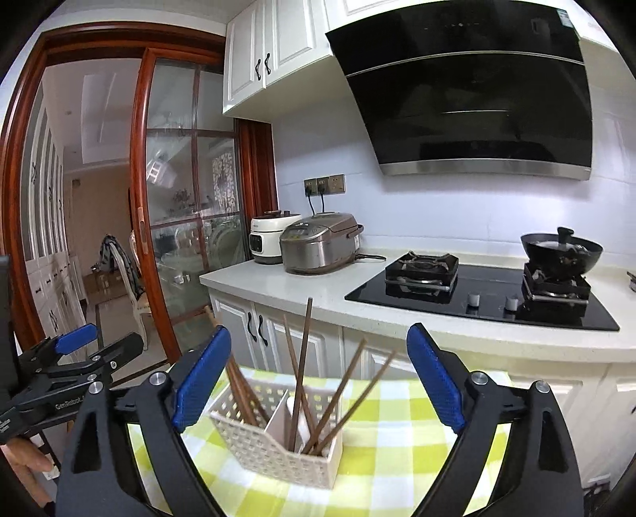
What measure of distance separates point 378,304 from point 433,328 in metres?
0.18

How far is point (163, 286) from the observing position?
1071mm

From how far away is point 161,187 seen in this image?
1016 mm

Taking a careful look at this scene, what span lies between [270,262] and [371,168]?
65.8 centimetres

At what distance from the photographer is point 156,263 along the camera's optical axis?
1.03 metres

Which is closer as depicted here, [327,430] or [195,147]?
[327,430]

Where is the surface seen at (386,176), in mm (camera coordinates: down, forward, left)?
(-391, 1038, -301)

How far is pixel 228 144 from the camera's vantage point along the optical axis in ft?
4.30

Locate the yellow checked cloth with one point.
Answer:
[397, 445]

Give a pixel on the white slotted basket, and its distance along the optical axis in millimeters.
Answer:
(254,441), 218 millimeters

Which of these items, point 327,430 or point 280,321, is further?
point 280,321

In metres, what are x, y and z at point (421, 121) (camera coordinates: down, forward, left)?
(-0.500, 0.707, -0.357)

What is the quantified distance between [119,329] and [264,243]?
268.3cm

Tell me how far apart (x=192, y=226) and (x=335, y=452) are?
1276 mm

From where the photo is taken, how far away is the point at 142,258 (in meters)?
0.94

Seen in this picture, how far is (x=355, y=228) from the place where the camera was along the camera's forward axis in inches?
40.37

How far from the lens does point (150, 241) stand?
0.97 meters

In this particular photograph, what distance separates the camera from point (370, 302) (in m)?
0.63

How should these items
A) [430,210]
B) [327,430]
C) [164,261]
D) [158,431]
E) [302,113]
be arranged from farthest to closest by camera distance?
[302,113] > [164,261] > [430,210] > [327,430] > [158,431]
